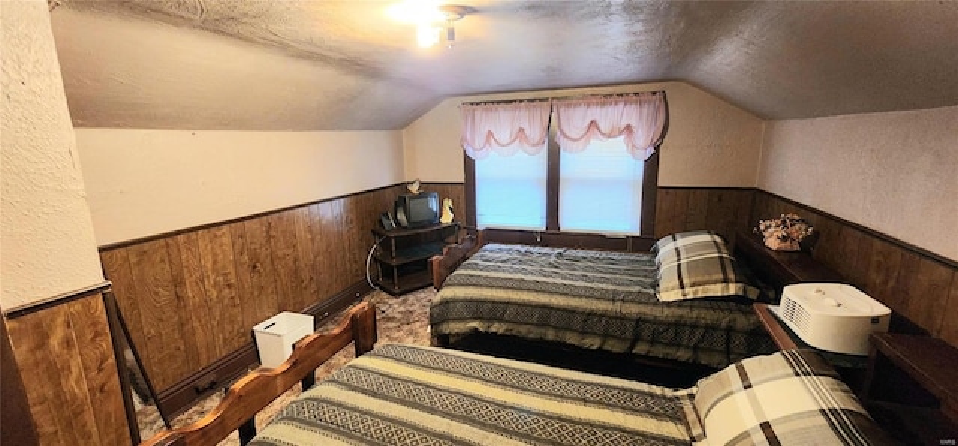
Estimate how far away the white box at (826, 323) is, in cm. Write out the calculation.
Opposite edges: (777, 305), (888, 328)
Physical size ≈ 39.6 cm
Apparent size = √((888 − 777)² + (328 − 305)²) = 113 px
Focal length ≈ 400 px
Distance = focal length × physical size ÷ apparent size = 400 × 39.6 ÷ 113 = 140.2 cm
